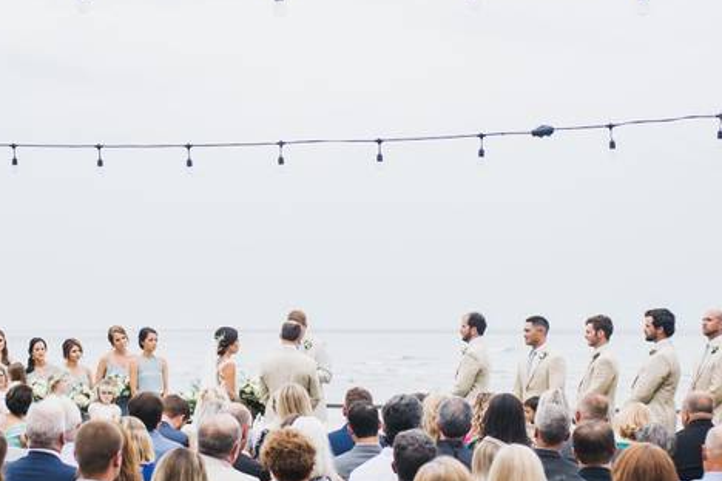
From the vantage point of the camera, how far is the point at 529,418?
27.5 ft

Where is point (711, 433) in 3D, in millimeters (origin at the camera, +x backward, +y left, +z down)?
(-4810, -1459, 813)

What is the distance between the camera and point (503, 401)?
5.40 meters

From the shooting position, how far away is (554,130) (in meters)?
11.0

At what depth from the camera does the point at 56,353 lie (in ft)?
131

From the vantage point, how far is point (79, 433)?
399 cm

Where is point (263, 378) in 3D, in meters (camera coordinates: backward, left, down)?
(-9.18, 0.81, 1.14)

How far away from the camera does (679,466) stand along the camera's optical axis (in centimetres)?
646

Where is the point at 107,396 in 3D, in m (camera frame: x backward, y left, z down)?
(-9.32, 2.16, 1.33)

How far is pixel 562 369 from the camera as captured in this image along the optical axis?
9693 mm

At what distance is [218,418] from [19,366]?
422 centimetres

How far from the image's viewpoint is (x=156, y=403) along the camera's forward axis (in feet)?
19.8

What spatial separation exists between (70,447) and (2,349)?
4.18m

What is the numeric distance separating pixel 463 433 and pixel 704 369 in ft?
14.6

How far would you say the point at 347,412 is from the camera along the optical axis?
5.80 m

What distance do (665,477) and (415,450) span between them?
100 cm

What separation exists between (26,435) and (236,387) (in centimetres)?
488

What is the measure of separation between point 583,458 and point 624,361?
40740 millimetres
